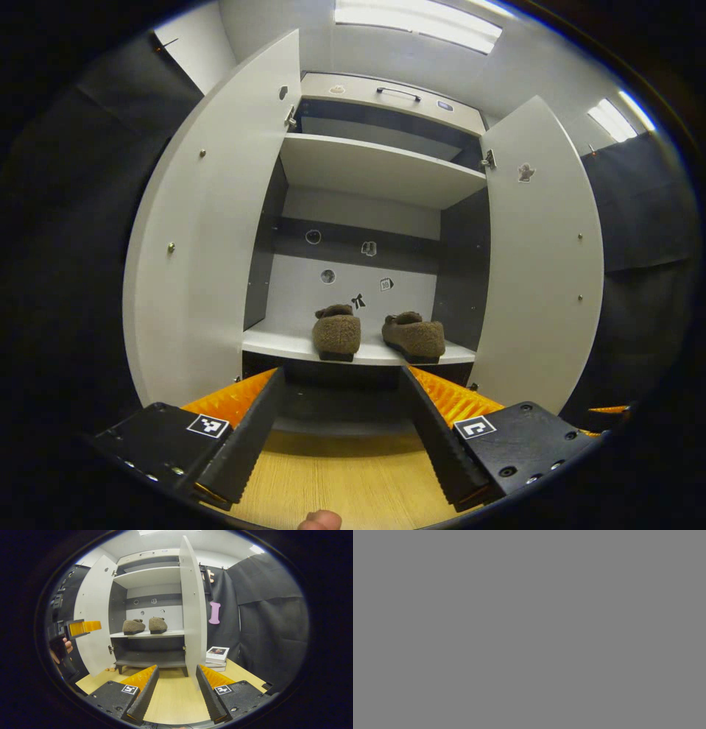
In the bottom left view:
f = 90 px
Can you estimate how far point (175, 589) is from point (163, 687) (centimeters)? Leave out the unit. 79.4
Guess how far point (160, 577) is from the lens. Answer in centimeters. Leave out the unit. 52.3
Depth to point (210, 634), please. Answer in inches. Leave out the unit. 38.3
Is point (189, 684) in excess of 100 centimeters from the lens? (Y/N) N.
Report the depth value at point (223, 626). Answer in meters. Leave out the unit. 0.949
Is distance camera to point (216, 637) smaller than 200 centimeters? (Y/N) Y.
